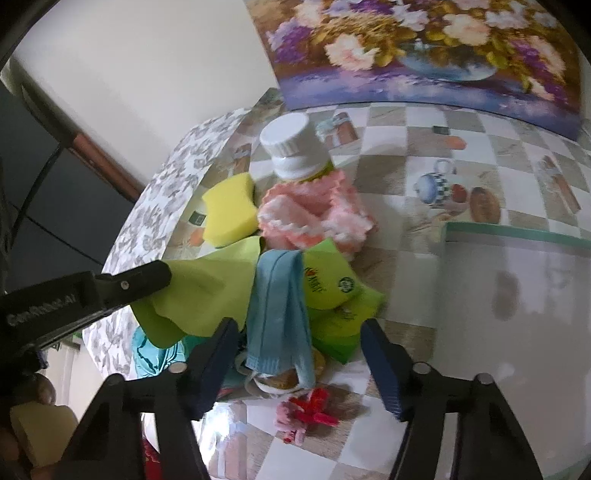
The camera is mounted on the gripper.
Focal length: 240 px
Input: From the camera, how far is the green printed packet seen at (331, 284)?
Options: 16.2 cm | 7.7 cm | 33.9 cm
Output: 16.2 cm
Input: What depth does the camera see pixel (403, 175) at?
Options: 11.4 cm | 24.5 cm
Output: 24.5 cm
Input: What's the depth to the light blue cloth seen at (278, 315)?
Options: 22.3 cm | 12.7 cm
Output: 12.7 cm
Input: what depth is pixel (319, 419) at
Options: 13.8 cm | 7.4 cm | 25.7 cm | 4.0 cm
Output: 13.8 cm
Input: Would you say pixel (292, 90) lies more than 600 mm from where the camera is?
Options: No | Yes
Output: No
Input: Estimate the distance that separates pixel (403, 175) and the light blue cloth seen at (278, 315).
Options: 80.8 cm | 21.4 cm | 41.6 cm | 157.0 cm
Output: 21.4 cm
